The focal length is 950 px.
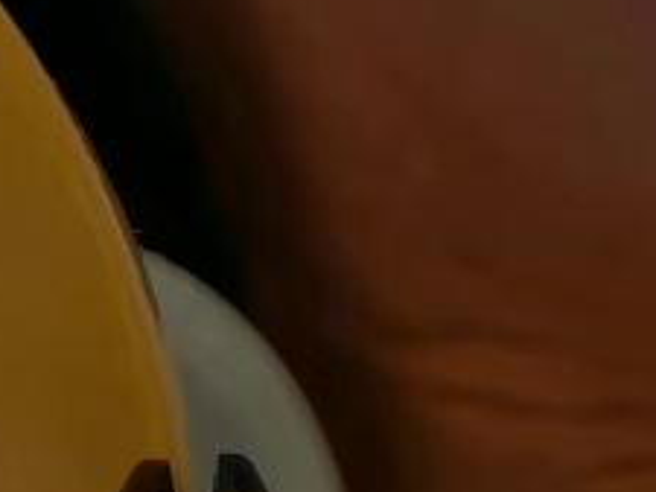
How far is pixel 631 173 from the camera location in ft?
1.413

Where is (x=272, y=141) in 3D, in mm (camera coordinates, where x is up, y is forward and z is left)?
(34, 306, 19)

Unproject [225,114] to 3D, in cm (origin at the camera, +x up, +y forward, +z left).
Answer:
(4.1, 29.5, 3.3)

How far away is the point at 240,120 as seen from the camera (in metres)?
0.298

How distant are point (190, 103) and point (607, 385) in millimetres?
223

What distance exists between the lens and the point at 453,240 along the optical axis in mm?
358

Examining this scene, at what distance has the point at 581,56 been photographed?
0.413m

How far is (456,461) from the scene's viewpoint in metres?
0.353

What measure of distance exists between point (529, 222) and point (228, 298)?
0.472ft

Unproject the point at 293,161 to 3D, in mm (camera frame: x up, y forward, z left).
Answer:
(28, 312, 12)

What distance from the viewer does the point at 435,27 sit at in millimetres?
358

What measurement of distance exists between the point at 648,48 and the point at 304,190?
21.1 centimetres

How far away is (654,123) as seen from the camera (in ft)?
1.457

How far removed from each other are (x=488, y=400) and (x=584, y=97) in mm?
137

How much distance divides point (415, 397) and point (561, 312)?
8.5cm

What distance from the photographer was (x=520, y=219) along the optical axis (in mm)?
382

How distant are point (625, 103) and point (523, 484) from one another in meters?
0.171

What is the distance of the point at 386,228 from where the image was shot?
0.336 m
